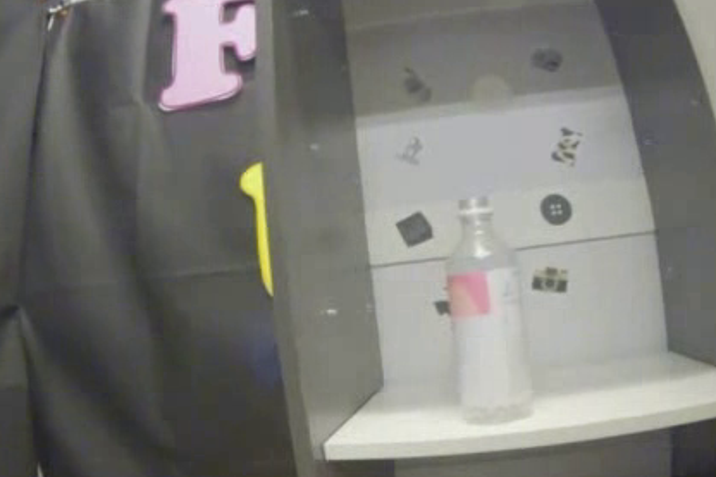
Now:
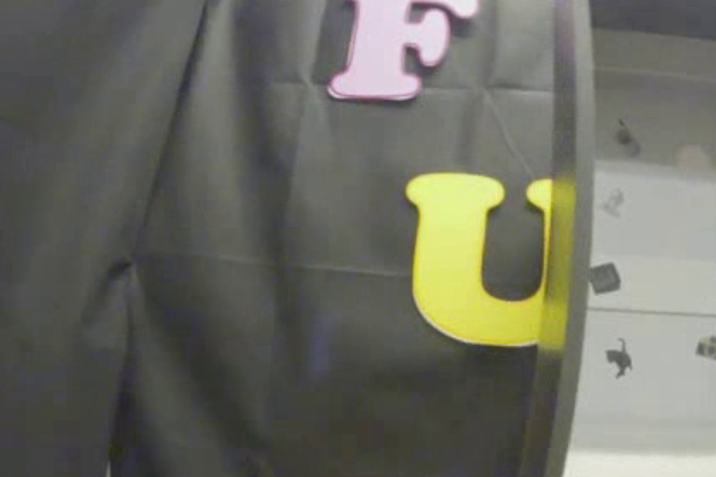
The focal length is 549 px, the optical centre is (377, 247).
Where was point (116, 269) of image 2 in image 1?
[4, 313]
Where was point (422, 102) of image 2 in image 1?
[244, 96]
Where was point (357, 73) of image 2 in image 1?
[182, 82]
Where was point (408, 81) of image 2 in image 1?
[229, 80]
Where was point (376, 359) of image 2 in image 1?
[246, 353]
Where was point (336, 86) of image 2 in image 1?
[165, 100]
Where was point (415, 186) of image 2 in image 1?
[247, 179]
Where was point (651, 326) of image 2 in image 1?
[475, 269]
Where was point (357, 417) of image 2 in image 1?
[241, 411]
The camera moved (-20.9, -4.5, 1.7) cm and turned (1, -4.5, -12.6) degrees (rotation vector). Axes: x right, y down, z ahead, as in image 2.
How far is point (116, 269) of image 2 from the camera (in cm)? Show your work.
Same point in image 1: (4, 313)
Lens distortion: too large to triangulate
Depth ≈ 107.1 cm
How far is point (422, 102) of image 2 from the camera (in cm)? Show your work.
Same point in image 1: (244, 96)
Lens distortion: too large to triangulate
Depth ≈ 111.7 cm
